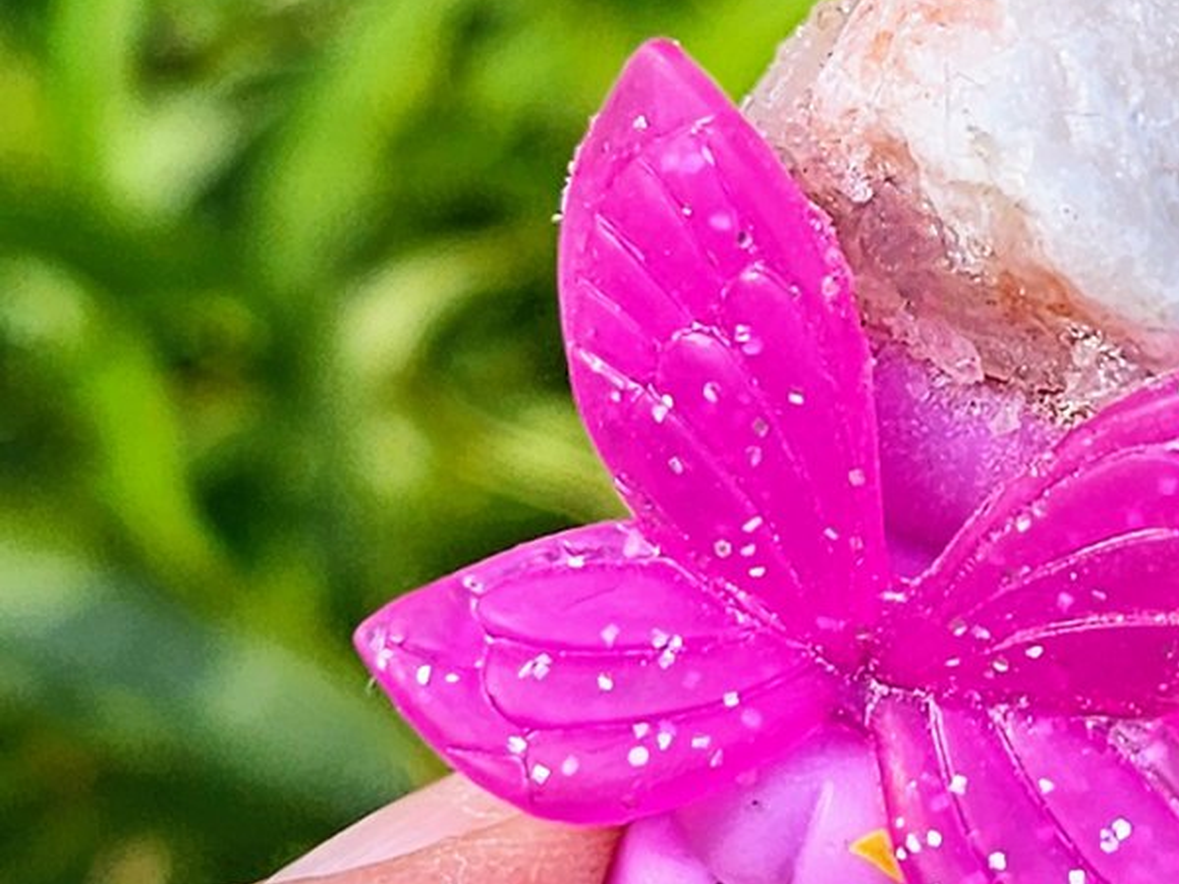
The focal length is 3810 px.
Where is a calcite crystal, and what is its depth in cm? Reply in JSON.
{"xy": [1115, 67], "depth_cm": 11.0}
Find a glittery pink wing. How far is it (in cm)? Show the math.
Location: (724, 352)
Opposite edges: (629, 63), (834, 657)
Span in the image = √((834 − 629)² + (657 − 63)²) = 628 px
Physical span ≈ 1.8 cm
Depth = focal length × physical span / span in the image = 3810 × 1.8 / 628 = 10.9 cm
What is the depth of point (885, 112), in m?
0.112
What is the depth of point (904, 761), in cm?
11.3
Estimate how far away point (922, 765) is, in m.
0.112
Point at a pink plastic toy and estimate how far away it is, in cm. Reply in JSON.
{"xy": [893, 664], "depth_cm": 11.4}
